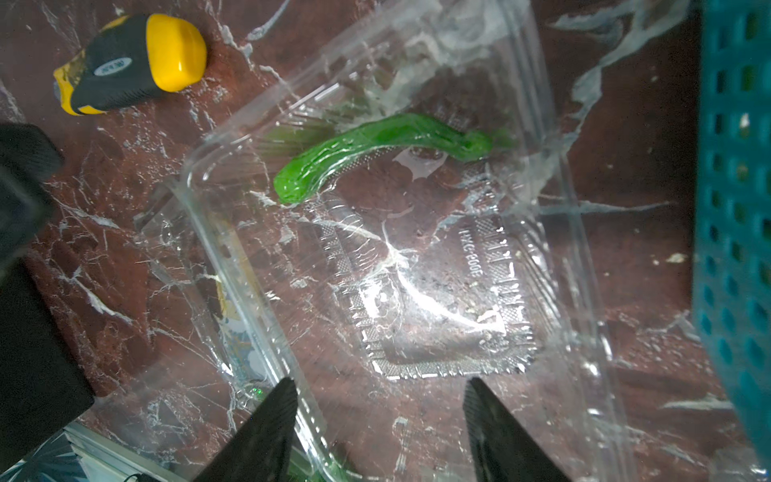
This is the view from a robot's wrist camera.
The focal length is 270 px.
If this photo were flipped horizontally, left to right, would the small green pepper seen at (x=402, y=129) be on the right or left side of the yellow-and-black tool handle?
A: right
B: left
B
Facing the lens head-on, would the yellow-and-black tool handle be off to your right or left?
A: left
B: right
B
